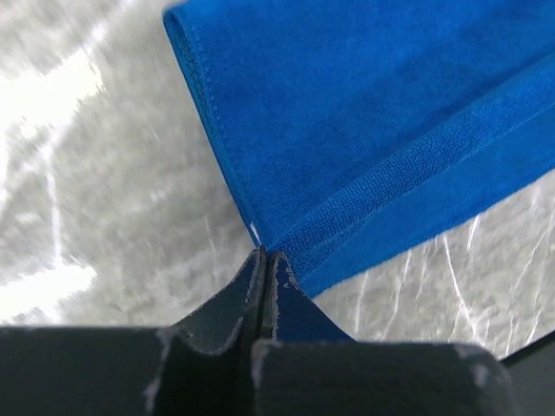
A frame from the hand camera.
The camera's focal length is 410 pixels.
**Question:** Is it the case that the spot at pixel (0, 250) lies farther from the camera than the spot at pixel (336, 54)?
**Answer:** no

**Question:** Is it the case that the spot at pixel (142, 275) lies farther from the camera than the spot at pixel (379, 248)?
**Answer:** no

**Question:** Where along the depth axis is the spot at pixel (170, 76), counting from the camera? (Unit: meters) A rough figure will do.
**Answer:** 0.20

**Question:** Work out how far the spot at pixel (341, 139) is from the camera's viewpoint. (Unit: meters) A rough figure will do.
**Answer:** 0.23

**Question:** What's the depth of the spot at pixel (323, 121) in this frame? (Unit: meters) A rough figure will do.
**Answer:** 0.23

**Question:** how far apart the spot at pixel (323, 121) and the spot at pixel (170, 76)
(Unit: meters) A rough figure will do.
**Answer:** 0.08

